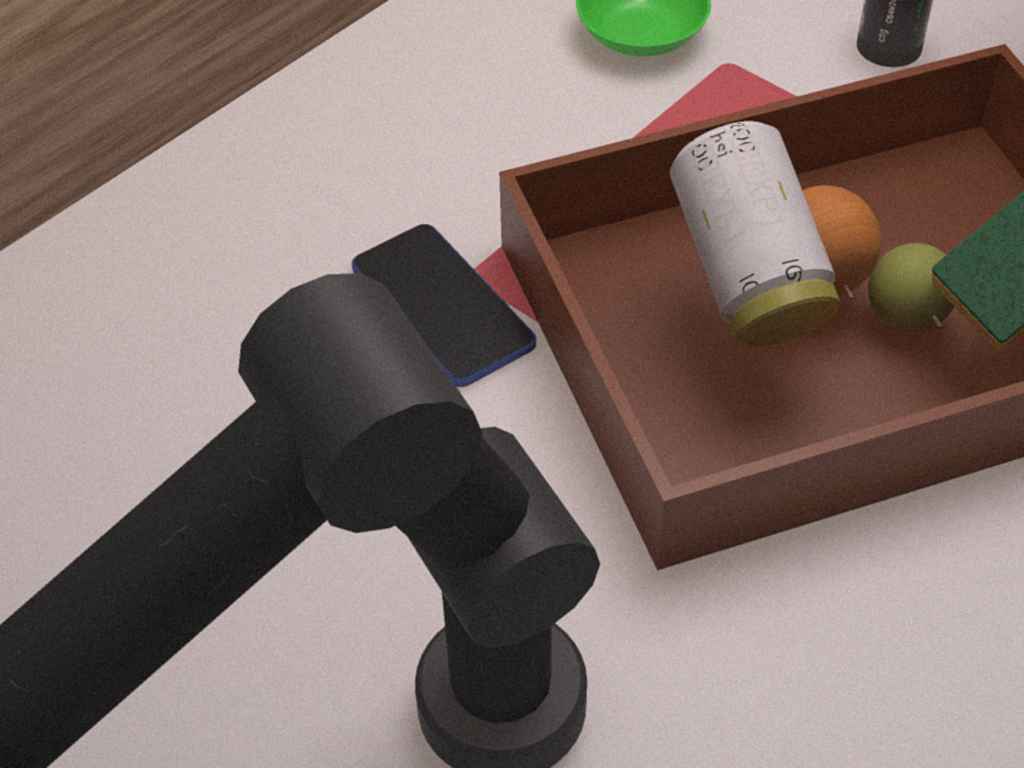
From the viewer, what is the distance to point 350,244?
1.220 metres

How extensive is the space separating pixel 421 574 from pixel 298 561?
79mm

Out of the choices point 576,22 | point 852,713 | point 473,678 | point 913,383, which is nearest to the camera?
point 473,678

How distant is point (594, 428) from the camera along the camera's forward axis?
1092mm

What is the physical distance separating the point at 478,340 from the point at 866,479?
0.284 meters

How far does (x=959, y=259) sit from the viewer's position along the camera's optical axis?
1076 mm

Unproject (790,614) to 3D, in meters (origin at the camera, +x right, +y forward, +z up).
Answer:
(0.171, 1.013, -0.141)

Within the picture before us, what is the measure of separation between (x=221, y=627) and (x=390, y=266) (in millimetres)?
309

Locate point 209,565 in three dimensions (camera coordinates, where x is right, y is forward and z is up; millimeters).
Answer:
(-123, 674, -74)

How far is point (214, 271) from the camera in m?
1.205

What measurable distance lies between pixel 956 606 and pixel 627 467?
0.717ft

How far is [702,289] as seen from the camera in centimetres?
118.1

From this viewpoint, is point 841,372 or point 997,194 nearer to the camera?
point 841,372

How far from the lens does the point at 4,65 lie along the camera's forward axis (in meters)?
1.296

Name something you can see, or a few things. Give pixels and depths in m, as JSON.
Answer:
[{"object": "bowl", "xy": [643, 23], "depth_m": 1.371}, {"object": "jar", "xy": [755, 234], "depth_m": 1.039}]

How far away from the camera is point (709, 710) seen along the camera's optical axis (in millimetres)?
972

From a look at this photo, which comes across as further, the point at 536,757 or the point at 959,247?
the point at 959,247

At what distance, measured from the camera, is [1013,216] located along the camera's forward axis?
1073 millimetres
